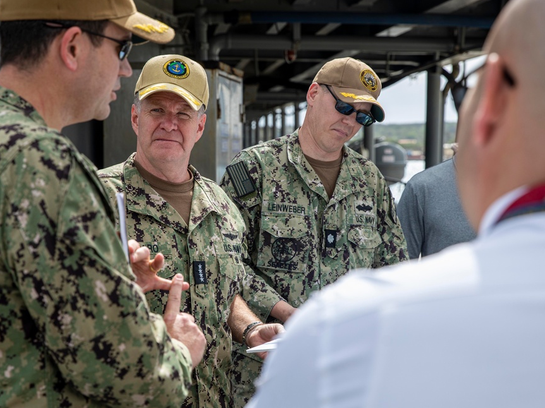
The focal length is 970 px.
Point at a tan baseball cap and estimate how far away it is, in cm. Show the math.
Position in the image: (174, 79)
Edges: (141, 72), (208, 86)
Size in pixels = √((208 − 141)² + (86 − 72)²) = 68 px
Actual size ≈ 16.5 cm
Distance from the camera = focal length × actual size ÷ size in pixels = 970 × 16.5 ÷ 68 = 235.4 cm
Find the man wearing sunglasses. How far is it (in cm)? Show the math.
Position in the image: (314, 201)
Edges: (241, 406), (357, 62)
Size in pixels = √((357 − 241)² + (406 − 62)²) = 363 px
Actual size ≈ 96.7 cm
Distance from the camera = focal length × actual size ÷ size in pixels = 970 × 96.7 ÷ 363 = 258.4 cm
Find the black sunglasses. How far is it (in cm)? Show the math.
Position in the image: (121, 42)
Edges: (45, 23), (131, 49)
Size in pixels = √((131 − 45)² + (49 − 23)²) = 90 px
Actual size ≈ 15.3 cm
Distance from the camera = focal length × actual size ÷ size in pixels = 970 × 15.3 ÷ 90 = 164.9 cm
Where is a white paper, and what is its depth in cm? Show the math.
Position in the image: (122, 223)
Edges: (119, 192), (128, 263)
Size in pixels = √((128 − 119)² + (263 − 192)²) = 72 px
Actual size ≈ 11.9 cm
Distance from the camera = focal length × actual size ÷ size in pixels = 970 × 11.9 ÷ 72 = 160.3 cm
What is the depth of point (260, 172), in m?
2.577
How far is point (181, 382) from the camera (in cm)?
160.3
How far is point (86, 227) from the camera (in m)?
1.504
